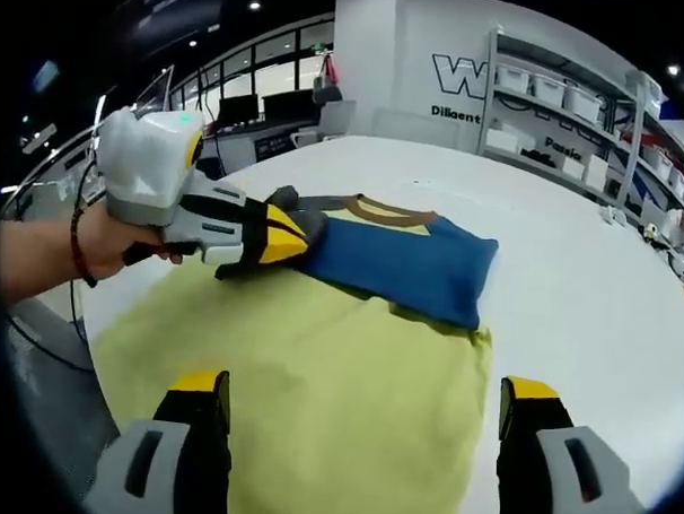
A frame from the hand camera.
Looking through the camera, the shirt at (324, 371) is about 152mm away.
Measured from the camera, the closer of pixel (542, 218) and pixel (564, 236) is pixel (564, 236).
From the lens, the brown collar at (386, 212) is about 344mm away.
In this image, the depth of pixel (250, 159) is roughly 1972mm.
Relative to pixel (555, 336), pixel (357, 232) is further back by 139mm.
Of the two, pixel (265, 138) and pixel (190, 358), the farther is pixel (265, 138).
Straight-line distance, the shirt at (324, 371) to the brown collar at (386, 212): 253mm.
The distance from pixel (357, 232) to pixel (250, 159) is 2088mm.
